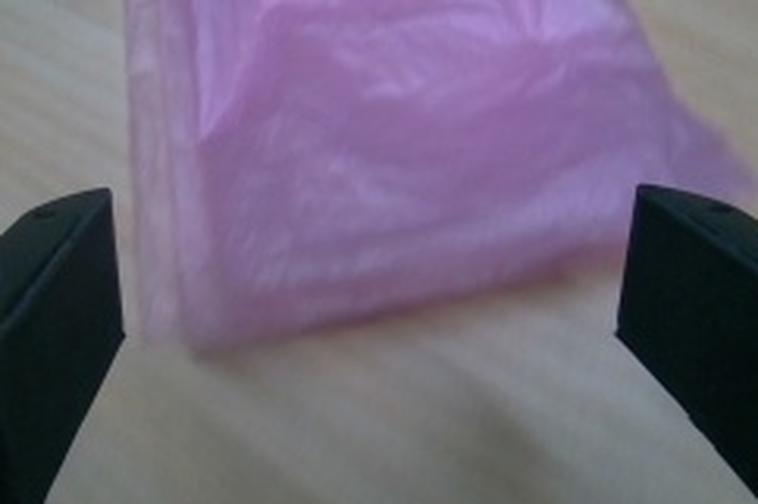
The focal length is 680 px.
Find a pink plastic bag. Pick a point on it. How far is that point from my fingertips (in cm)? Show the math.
Where the fingertips would meet: pixel (365, 227), depth ≈ 11.2 cm
Pink plastic bag: pixel (408, 111), depth ≈ 15.4 cm
Forward = object depth - fingertip depth = 15.4 - 11.2 = 4.2 cm
Right of the fingertips ≈ 1.3 cm
Down from the fingertips ≈ -2.3 cm
Distance = √(forward² + right² + down²) = √(4.2² + 1.3² + (-2.3)²) = 5.0 cm
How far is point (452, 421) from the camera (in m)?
0.120
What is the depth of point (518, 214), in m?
0.141
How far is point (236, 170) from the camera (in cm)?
14.5
